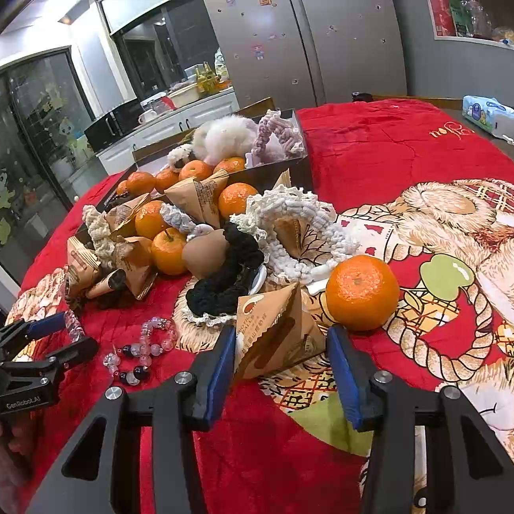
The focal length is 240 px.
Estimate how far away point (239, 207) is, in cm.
17.9
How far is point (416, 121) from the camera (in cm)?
30.1
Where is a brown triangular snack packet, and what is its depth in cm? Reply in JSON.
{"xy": [274, 336], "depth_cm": 10.0}
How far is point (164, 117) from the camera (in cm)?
134.9
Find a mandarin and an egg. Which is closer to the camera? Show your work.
Mandarin: at (361, 293), depth ≈ 11.0 cm
Egg: at (205, 253), depth ≈ 15.8 cm
Depths: 11.0 < 15.8
Closer to the camera: mandarin
